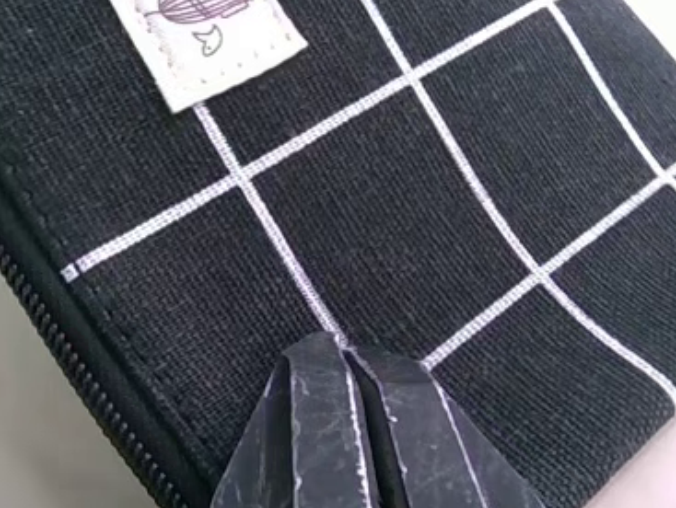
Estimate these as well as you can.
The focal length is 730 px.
From this vantage point, how far off is the spot at [286, 159]? A rough figure will do. Reply in plain English. Looking through the camera, the spot at [286, 159] is about 111mm away.
distance from camera to the spot at [194, 179]? A rough figure will do. Reply in plain English. Seen from the camera, the spot at [194, 179] lies at a depth of 103mm.
Which is closer to where the photo was taken from, the spot at [474, 74] or the spot at [338, 462]? Reply in plain English. In this photo, of the spot at [474, 74] and the spot at [338, 462], the one closer to the camera is the spot at [338, 462].
Is the spot at [597, 4] located more distant from the camera compared to the spot at [428, 282]? Yes
Could you estimate how far the spot at [592, 208] is from the camera? A rough figure will do. Reply in plain English. In camera coordinates, the spot at [592, 208] has a depth of 129mm.
